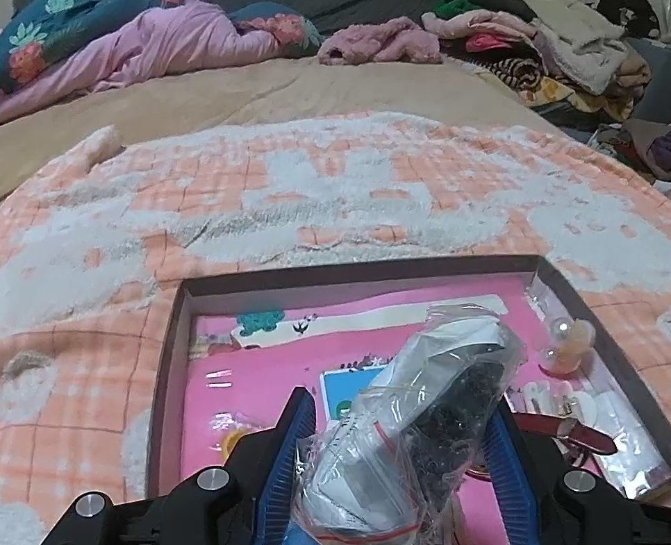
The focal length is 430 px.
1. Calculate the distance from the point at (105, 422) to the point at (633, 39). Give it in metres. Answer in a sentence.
The vector from the point at (105, 422) to the point at (633, 39) has a length of 2.216 metres.
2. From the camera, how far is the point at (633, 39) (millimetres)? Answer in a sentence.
The point at (633, 39) is at a depth of 1391 millimetres.
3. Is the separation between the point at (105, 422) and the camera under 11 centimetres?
no
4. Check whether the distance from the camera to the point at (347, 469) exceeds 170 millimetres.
no
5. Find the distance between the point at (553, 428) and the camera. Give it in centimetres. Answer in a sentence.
The distance from the camera to the point at (553, 428) is 17.6 centimetres.
